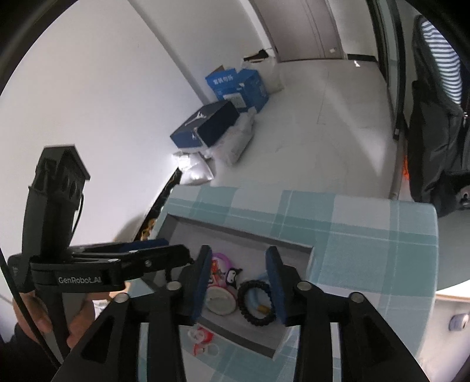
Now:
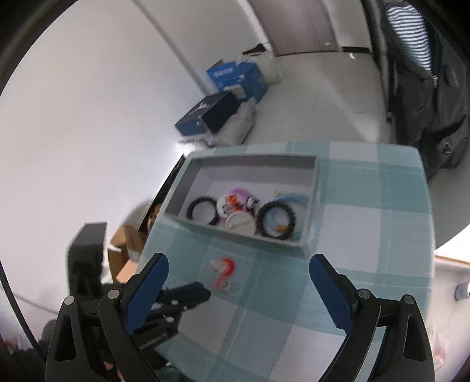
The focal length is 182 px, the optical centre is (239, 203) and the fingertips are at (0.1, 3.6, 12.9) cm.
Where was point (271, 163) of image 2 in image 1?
[256, 239]
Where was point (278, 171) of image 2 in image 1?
[264, 245]
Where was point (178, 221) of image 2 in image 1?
[155, 283]
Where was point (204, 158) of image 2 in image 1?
[179, 216]
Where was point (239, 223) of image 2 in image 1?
[219, 297]
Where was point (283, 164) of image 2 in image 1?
[269, 242]
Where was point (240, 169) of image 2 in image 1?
[222, 233]
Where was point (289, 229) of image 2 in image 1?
[271, 313]
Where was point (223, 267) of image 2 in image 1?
[200, 338]
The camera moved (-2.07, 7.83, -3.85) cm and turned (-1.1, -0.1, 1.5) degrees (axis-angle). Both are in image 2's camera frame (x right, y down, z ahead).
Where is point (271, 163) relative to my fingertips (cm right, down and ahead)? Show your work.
Same point in image 1: (256, 239)
Lens distortion: small
Corrected for the turn = (256, 239) rotated by (1.1, 0.1, -1.5) degrees = (257, 235)
Parallax in y = 235 − 163 = 72 px
Pixels from centre = 235 − 203 = 32 px
Depth = (focal length × move down − pixels from centre × move ahead) / parallax = (182 × 7.83 − 32 × (-3.85)) / 72 = (1425.06 − (-123.2)) / 72 = 1548.26 / 72 = 21.5 cm
Right of the camera = (x − centre x) × depth / focal length = (271 − 239) × 21.5 / 182 = 3.8 cm
Down from the camera = (y − centre y) × depth / focal length = (163 − 203) × 21.5 / 182 = -4.7 cm
From the fingertips = (right, down, depth) − fingertips = (3.8, -4.7, 21.5) − (0.1, 3.6, 12.9) = (3.7, -8.3, 8.6) cm
Between the fingers? no
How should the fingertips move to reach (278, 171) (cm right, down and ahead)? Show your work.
Same point in image 1: (264, 245)
Lens distortion: small
Corrected for the turn = (264, 245) rotated by (1.1, 0.1, -1.5) degrees = (265, 241)
Parallax in y = 241 − 171 = 70 px
Pixels from centre = 241 − 203 = 38 px
Depth = (focal length × move down − pixels from centre × move ahead) / parallax = (182 × 7.83 − 38 × (-3.85)) / 70 = (1425.06 − (-146.3)) / 70 = 1571.36 / 70 = 22.4 cm
Right of the camera = (x − centre x) × depth / focal length = (278 − 239) × 22.4 / 182 = 4.8 cm
Down from the camera = (y − centre y) × depth / focal length = (171 − 203) × 22.4 / 182 = -3.9 cm
From the fingertips = (right, down, depth) − fingertips = (4.8, -3.9, 22.4) − (0.1, 3.6, 12.9) = (4.7, -7.5, 9.5) cm
Between the fingers? no
